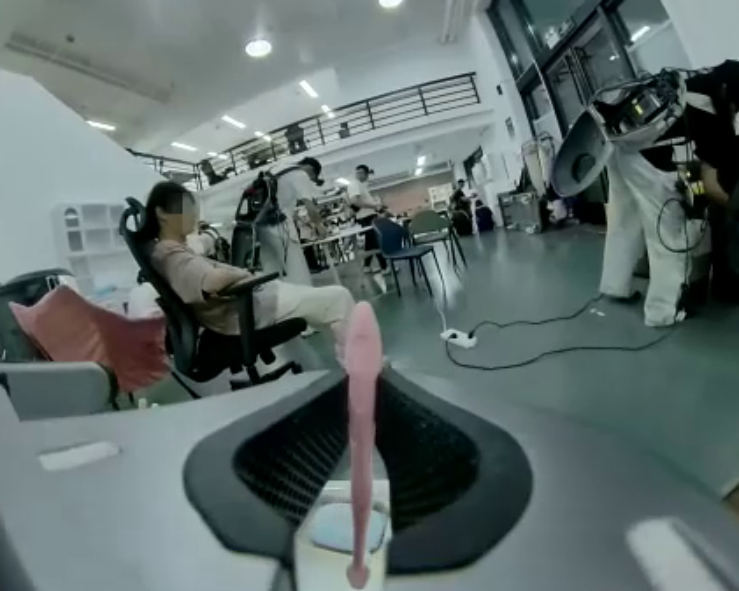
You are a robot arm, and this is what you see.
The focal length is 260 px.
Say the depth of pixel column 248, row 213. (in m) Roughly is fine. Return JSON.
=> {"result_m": 1.9}
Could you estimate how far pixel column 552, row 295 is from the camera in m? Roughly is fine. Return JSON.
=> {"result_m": 1.7}
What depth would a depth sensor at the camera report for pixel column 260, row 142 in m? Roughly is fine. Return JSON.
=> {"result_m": 6.0}
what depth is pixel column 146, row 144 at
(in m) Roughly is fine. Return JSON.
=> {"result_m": 5.8}
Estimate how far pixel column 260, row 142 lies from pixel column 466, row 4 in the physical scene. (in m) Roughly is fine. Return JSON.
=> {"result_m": 5.9}
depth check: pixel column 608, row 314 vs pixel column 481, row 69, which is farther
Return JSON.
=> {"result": "pixel column 481, row 69"}
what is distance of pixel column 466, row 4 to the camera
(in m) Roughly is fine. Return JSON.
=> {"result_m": 3.0}
